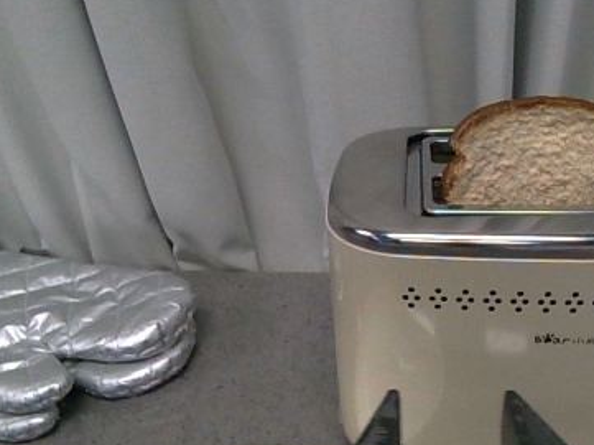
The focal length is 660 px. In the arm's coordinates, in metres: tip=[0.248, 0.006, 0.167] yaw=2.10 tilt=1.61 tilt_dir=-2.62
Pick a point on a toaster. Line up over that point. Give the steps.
Toaster: at (565, 318)
Spot straight below the gripper: below the image
Gap right in the image ≈ 0.080 m
Gap up in the image ≈ 0.196 m
Image right, in the arm's axes = (cos(yaw), sin(yaw)) = (cos(2.10), sin(2.10)) = (-0.505, 0.863)
Image up, in the arm's axes = (-sin(yaw), cos(yaw)) = (-0.863, -0.505)
Move = gap right × image right + gap up × image up = 0.080 × (-0.505, 0.863) + 0.196 × (-0.863, -0.505) = (-0.210, -0.030) m
New position = tip + move = (0.248, 0.006) + (-0.210, -0.030) = (0.038, -0.024) m
Length of the move = √((-0.210)² + (-0.030)²) = 0.212 m
Lined up before the move (within 0.02 m)? 0.212 ≥ 0.02, so no
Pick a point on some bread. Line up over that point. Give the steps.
Bread: at (538, 155)
Spot straight below the gripper: below the image
Gap right in the image ≈ 0.072 m
Gap up in the image ≈ 0.248 m
Image right, in the arm's axes = (cos(yaw), sin(yaw)) = (cos(2.10), sin(2.10)) = (-0.505, 0.863)
Image up, in the arm's axes = (-sin(yaw), cos(yaw)) = (-0.863, -0.505)
Move = gap right × image right + gap up × image up = 0.072 × (-0.505, 0.863) + 0.248 × (-0.863, -0.505) = (-0.250, -0.063) m
New position = tip + move = (0.248, 0.006) + (-0.250, -0.063) = (-0.002, -0.057) m
Length of the move = √((-0.250)² + (-0.063)²) = 0.258 m
Lined up before the move (within 0.02 m)? 0.258 ≥ 0.02, so no
